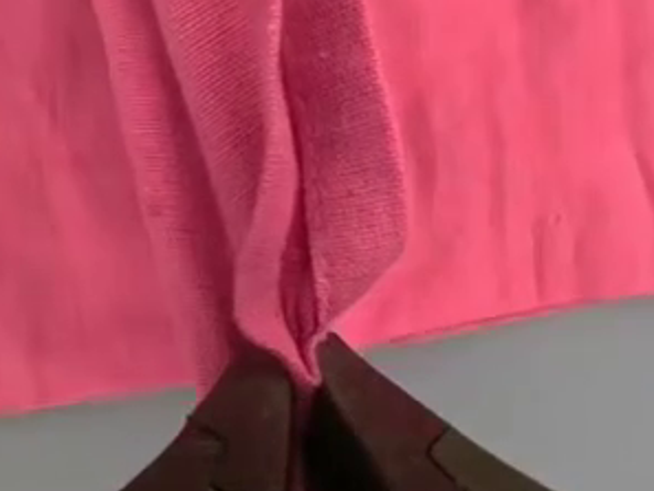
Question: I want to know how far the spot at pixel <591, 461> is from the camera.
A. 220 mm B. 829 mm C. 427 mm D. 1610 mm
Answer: A. 220 mm

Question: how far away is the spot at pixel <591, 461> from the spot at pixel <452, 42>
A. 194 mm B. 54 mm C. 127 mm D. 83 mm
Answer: C. 127 mm

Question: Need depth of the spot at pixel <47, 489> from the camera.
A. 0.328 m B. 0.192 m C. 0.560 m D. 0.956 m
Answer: B. 0.192 m

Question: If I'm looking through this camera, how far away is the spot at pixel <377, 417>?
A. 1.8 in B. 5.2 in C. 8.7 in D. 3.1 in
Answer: D. 3.1 in

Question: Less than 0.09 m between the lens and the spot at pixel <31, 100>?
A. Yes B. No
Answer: B. No

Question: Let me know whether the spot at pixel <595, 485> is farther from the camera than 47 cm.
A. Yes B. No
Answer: B. No

